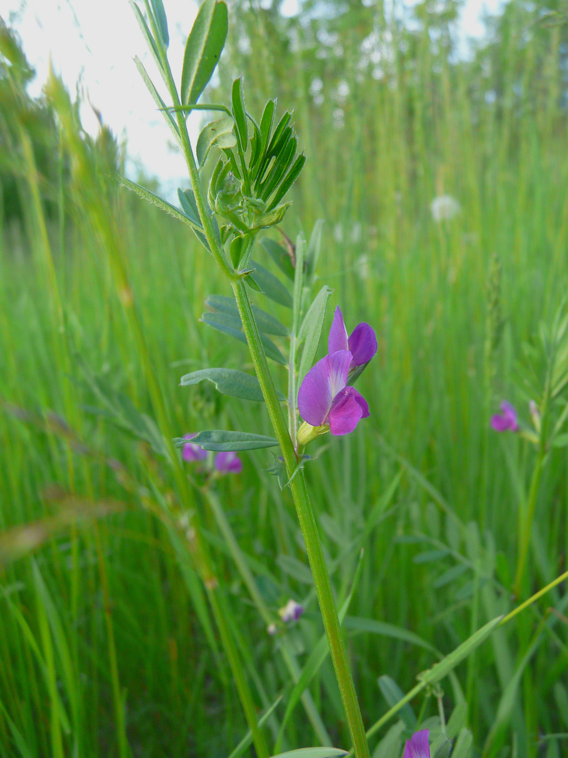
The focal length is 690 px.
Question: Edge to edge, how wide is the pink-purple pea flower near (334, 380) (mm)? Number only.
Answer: 12

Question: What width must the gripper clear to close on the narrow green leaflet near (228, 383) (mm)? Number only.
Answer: 5

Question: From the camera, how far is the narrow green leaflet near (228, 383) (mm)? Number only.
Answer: 141

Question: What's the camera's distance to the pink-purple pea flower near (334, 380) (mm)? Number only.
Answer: 136

